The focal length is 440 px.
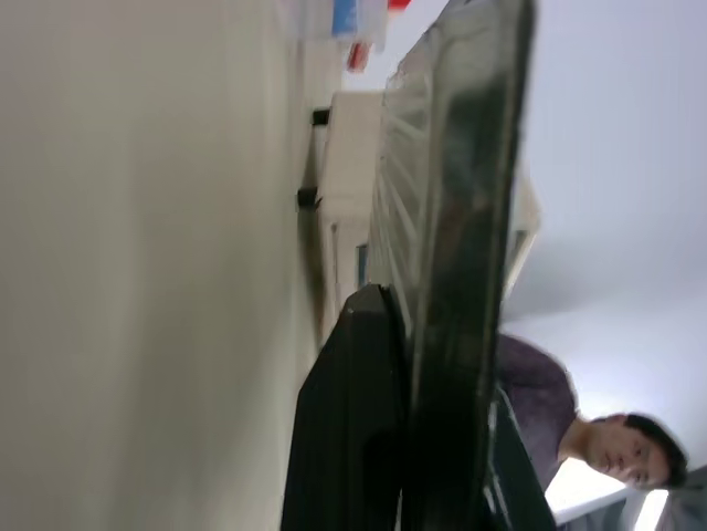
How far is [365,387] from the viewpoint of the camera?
61 mm

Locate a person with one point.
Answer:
[598,444]

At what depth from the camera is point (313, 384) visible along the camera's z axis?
0.215 ft

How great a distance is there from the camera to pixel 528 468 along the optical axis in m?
0.064

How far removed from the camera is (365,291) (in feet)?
0.293

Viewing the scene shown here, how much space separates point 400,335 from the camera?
69 mm

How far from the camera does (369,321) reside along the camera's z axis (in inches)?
2.76
